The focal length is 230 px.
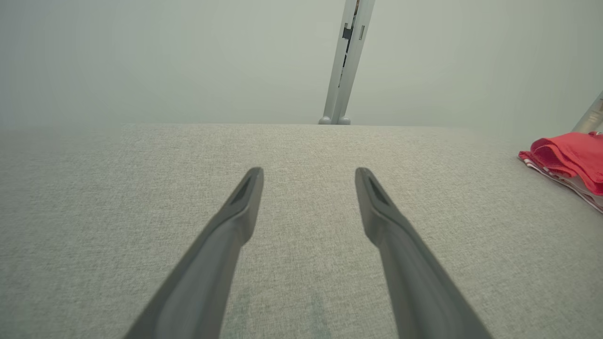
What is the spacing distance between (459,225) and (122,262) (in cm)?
28.2

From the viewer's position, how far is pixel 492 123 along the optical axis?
0.86 m

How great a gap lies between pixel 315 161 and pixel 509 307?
21.1 cm

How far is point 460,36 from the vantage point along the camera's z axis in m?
0.66

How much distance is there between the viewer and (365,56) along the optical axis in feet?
2.11

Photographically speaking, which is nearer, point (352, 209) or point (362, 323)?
point (362, 323)

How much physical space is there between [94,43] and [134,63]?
0.08m

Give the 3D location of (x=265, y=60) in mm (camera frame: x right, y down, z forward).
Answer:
(-90, -260, 580)

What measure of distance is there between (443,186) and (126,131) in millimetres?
405

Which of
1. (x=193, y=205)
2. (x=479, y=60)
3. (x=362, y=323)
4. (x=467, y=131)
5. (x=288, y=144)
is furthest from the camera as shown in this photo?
(x=479, y=60)

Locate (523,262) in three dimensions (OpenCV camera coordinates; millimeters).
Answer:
(196, 89, 194)

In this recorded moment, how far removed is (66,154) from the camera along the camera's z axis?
0.774ft

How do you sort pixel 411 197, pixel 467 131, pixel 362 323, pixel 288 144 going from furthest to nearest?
pixel 467 131 → pixel 288 144 → pixel 411 197 → pixel 362 323

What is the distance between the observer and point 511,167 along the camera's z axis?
1.112 feet

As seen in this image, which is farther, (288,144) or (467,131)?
(467,131)

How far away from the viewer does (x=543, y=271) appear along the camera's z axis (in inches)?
7.46

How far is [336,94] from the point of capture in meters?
0.69

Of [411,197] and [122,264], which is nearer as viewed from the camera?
[122,264]

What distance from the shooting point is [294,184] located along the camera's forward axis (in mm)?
237

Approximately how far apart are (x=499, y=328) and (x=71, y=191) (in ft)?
1.16

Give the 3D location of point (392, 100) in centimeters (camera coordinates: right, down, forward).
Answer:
(29.3, -20.0, 74.0)

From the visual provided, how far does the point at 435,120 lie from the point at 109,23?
96.3 cm

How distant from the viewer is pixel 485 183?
0.937 feet
